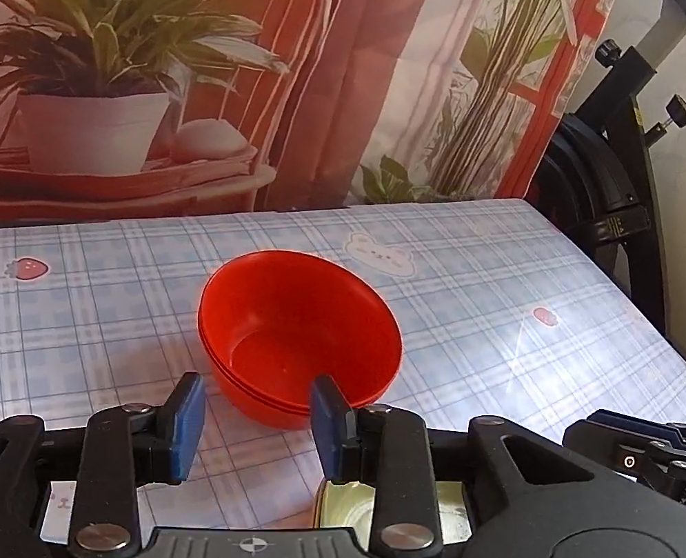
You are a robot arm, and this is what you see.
Prompt: In the actual world, pixel 411,235 is how far from pixel 191,132, in millimeters? No need to be exact.
Response: 242 mm

Prompt: nearer the camera? pixel 633,308 or pixel 61,241
Response: pixel 61,241

Prompt: how far is pixel 580,197 from pixel 633,308 in real life
Answer in millimeters. No need to be exact.
Response: 372 mm

